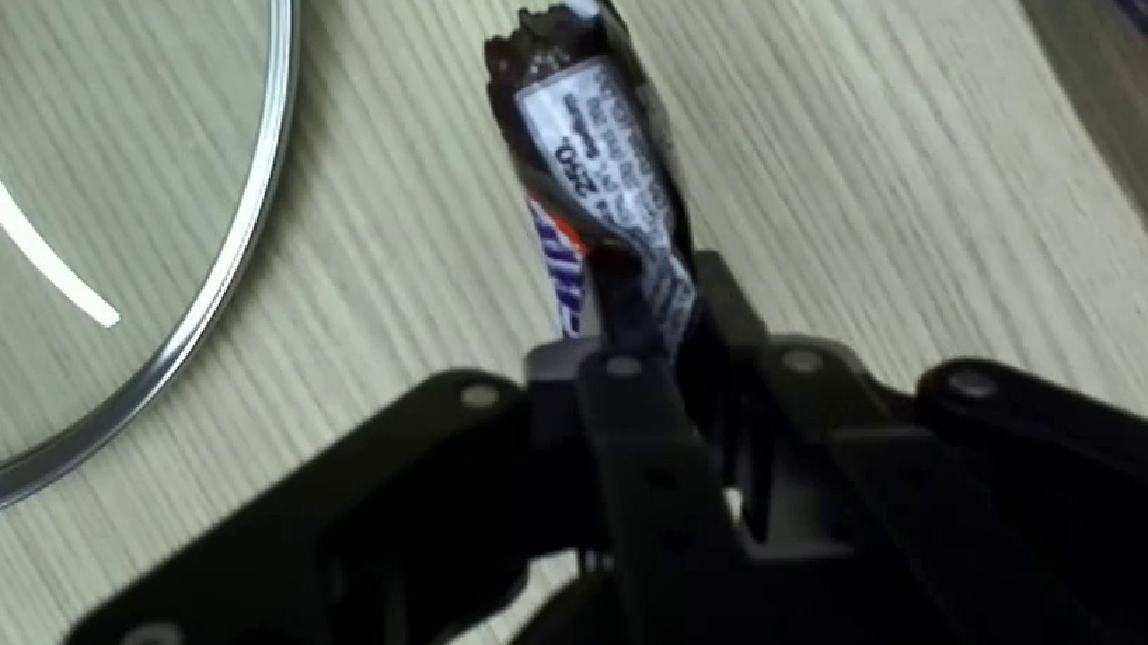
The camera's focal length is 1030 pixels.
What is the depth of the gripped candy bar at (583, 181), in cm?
15.9
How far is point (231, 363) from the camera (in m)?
0.26
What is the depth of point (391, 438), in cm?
11.3
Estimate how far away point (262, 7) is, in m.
0.25
